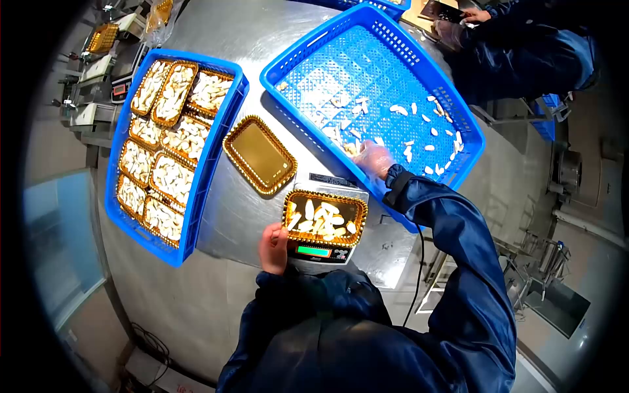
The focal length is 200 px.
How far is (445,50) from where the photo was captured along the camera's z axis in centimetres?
51.6

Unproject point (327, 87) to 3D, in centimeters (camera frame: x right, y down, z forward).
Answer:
(-0.5, -30.2, 50.2)

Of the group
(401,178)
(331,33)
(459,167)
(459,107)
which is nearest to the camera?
(401,178)

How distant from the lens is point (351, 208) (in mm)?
489

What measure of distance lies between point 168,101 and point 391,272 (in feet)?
2.946

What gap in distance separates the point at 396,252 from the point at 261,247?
0.451 meters

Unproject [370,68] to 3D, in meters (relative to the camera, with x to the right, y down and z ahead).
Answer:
(0.120, -0.378, 0.501)

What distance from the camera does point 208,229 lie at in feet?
1.753

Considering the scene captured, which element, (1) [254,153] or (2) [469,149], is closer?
(1) [254,153]

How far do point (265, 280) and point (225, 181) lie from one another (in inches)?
12.07

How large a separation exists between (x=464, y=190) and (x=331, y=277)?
1.515 meters

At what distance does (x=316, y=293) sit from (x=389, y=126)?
19.48 inches

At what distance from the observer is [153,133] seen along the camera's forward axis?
40.7 centimetres

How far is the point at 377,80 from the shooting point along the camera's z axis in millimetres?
512

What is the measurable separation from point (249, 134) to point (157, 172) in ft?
1.049

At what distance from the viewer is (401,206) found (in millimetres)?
367

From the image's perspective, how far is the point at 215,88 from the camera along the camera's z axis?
1.394ft

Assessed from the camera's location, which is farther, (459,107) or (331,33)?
(459,107)

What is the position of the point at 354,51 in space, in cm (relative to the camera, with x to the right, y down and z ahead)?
(7.4, -42.9, 48.2)

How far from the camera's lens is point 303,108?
50.7 cm

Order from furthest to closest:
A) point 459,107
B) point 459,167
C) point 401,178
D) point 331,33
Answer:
point 459,167
point 459,107
point 331,33
point 401,178

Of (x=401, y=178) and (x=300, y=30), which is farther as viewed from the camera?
(x=300, y=30)

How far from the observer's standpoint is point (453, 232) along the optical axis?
0.272m
